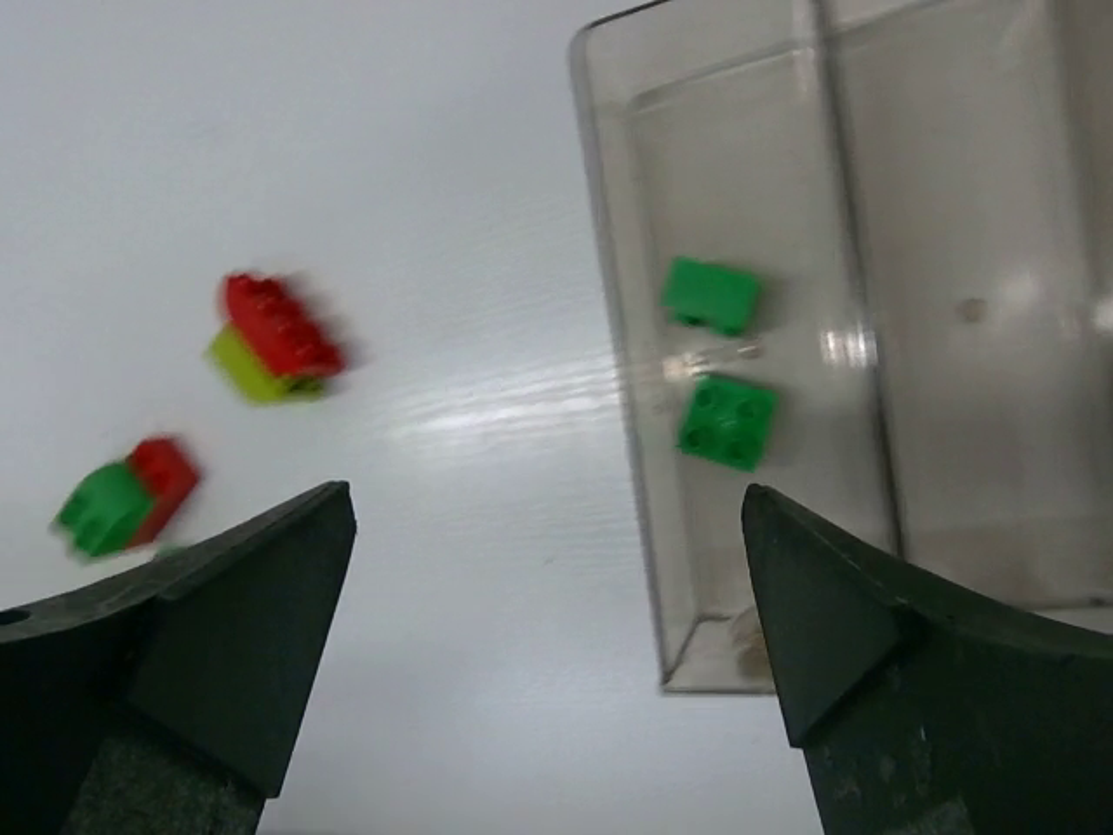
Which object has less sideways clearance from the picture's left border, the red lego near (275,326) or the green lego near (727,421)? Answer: the red lego
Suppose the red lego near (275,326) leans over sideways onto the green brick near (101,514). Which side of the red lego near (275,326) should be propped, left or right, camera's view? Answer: left
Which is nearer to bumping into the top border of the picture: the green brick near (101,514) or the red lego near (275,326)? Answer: the red lego
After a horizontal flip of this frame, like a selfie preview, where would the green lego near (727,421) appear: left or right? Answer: left
